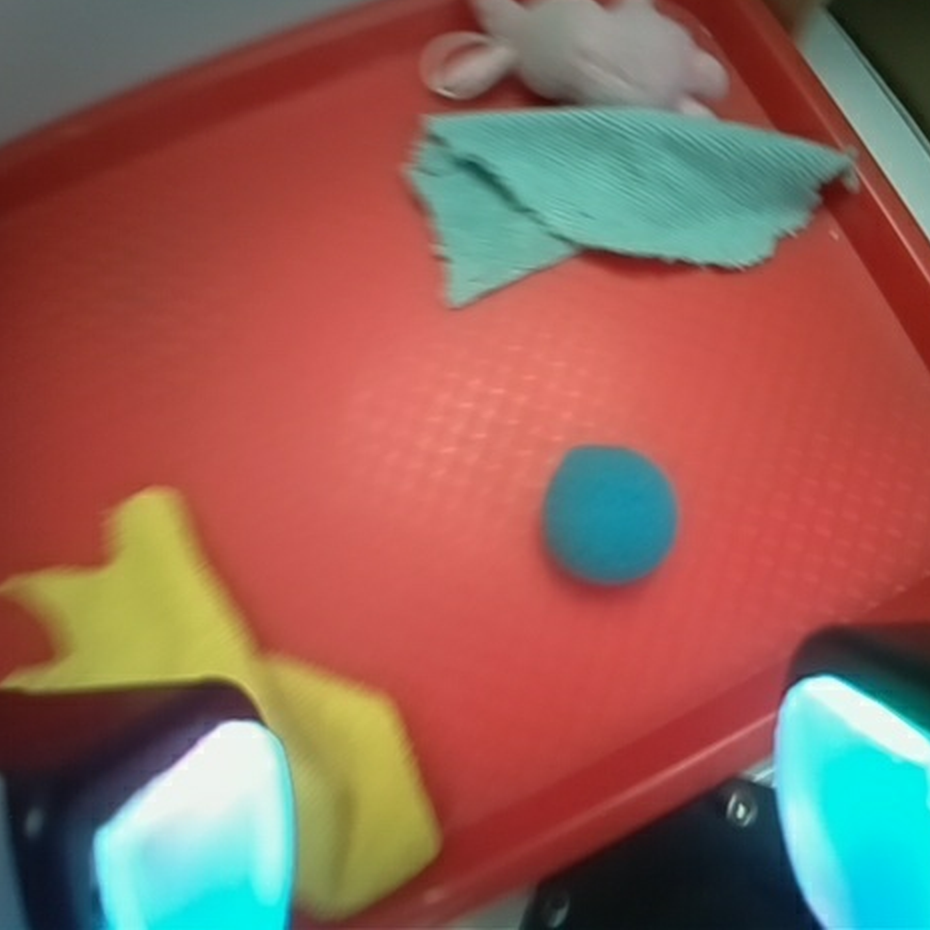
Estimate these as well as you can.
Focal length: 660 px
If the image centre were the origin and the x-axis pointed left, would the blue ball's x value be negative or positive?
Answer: negative
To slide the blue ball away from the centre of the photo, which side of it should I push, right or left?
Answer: left
